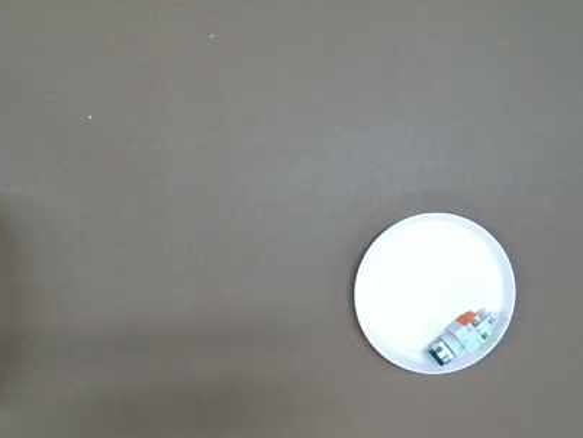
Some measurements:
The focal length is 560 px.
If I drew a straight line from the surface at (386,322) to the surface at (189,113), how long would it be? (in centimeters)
33.1 centimeters

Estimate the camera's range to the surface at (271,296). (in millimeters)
651 millimeters

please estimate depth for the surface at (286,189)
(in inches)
25.8 inches

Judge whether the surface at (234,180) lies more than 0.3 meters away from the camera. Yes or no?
Yes

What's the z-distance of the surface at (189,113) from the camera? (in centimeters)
65.7 centimeters

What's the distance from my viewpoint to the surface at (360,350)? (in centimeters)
64.9 centimeters

